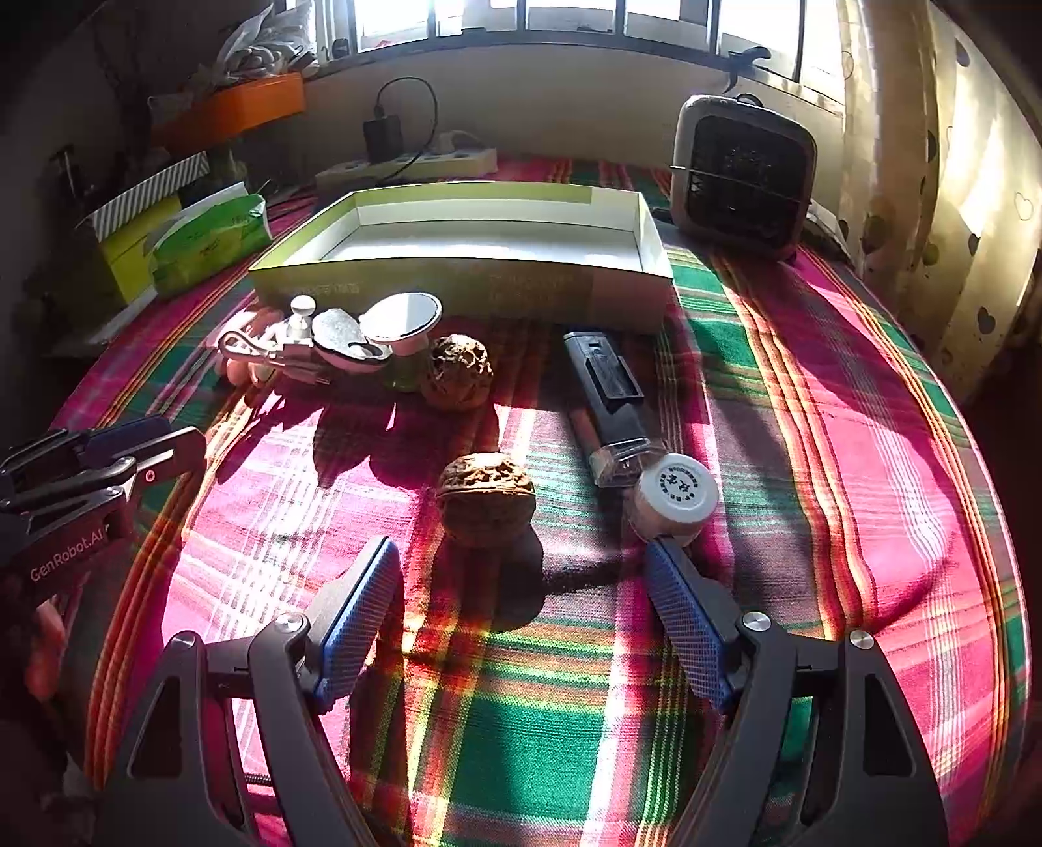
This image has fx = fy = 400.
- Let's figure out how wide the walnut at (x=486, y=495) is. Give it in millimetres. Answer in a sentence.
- That'd be about 29 mm.
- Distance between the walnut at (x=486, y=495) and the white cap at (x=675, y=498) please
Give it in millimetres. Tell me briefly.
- 57 mm
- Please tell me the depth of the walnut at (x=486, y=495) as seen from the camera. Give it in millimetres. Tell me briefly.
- Around 111 mm.
